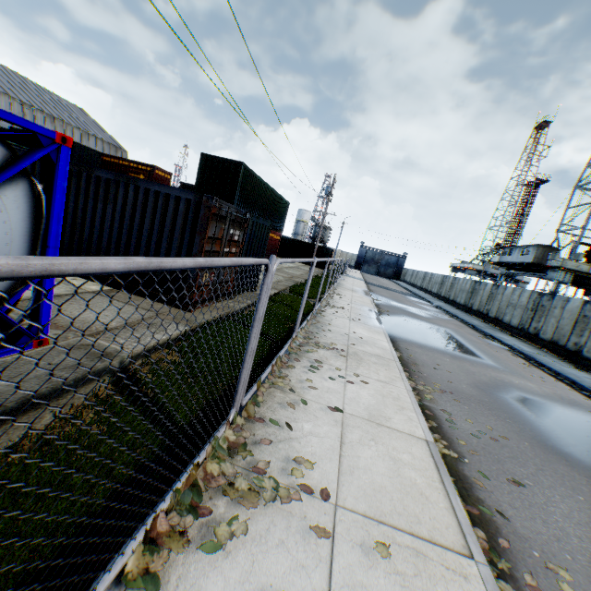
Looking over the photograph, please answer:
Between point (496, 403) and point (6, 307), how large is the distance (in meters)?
10.0

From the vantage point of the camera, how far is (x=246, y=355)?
138 inches

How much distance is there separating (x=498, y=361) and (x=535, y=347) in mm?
8295

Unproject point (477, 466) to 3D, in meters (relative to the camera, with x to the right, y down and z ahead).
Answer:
(2.85, 2.68, 4.62)

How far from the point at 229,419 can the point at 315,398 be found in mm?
1856

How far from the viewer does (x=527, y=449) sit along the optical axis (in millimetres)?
5594

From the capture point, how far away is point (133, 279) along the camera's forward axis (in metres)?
8.01

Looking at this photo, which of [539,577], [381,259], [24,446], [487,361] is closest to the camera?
[539,577]

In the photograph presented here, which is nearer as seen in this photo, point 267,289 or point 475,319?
point 267,289

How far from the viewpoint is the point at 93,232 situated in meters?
8.05

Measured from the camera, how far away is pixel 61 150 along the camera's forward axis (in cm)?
391

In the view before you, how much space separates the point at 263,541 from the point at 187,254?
6522 millimetres

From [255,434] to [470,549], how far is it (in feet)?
8.11

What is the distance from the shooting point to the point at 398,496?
331cm

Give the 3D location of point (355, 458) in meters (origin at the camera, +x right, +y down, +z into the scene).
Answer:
(0.77, 2.07, 3.76)

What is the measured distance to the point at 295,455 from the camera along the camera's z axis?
3529 mm

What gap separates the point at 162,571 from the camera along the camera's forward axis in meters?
2.06

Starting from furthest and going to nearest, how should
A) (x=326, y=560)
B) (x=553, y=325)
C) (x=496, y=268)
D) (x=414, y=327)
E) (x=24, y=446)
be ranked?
(x=496, y=268) > (x=553, y=325) > (x=414, y=327) > (x=24, y=446) > (x=326, y=560)

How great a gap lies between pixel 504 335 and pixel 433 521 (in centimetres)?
2121

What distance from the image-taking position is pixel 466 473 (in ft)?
14.4

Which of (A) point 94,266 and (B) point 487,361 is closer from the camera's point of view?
(A) point 94,266

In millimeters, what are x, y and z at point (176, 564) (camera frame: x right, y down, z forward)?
(-853, 1936, 2125)

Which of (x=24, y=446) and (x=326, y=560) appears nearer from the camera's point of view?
(x=326, y=560)
